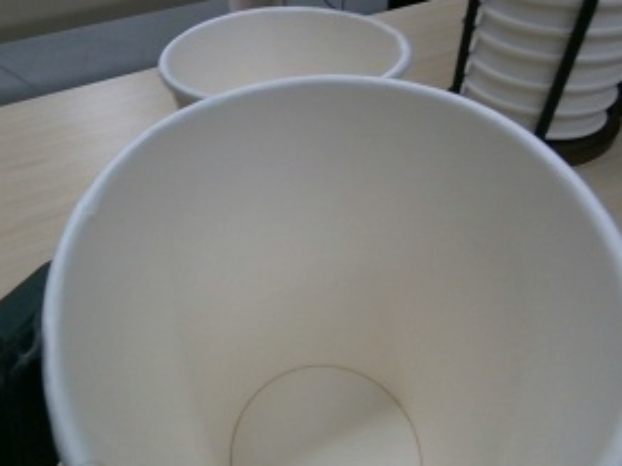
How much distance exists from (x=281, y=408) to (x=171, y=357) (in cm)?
6.8

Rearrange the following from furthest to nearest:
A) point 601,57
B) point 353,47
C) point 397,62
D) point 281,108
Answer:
point 601,57, point 353,47, point 397,62, point 281,108

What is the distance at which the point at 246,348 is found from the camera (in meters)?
0.135

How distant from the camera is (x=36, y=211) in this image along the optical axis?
26.0 centimetres

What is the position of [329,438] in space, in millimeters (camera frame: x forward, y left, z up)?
(139, -5, -60)

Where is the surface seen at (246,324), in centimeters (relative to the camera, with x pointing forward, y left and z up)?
(12.7, 1.8, -2.5)

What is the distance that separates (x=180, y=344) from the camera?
0.097 meters

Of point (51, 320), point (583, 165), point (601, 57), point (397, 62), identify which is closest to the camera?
point (51, 320)

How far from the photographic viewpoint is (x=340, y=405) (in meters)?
0.148

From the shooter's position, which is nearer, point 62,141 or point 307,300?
point 307,300

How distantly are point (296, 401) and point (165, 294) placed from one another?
0.258ft

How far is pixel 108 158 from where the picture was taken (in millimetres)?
300

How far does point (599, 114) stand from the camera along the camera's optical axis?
0.956 feet

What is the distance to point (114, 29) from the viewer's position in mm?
1987

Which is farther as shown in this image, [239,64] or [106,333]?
[239,64]

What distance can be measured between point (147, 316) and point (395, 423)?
87 mm

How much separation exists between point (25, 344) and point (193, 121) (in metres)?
0.045

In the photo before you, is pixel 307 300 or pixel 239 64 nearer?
pixel 307 300

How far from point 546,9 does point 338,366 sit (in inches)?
8.38

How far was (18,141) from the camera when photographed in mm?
315

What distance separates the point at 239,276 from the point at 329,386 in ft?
0.207

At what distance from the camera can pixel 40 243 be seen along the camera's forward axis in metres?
0.240

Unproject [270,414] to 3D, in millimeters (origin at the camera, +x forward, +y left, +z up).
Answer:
(150, 13, -58)
